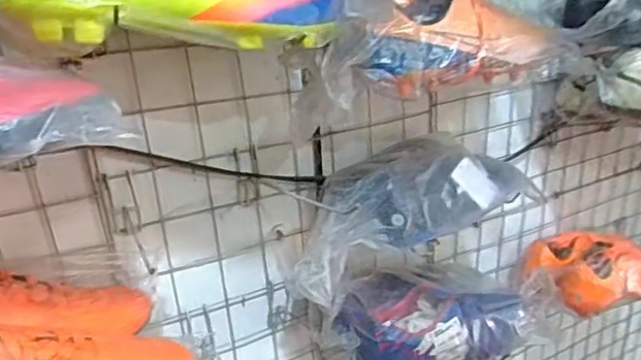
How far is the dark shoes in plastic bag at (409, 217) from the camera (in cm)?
67.2
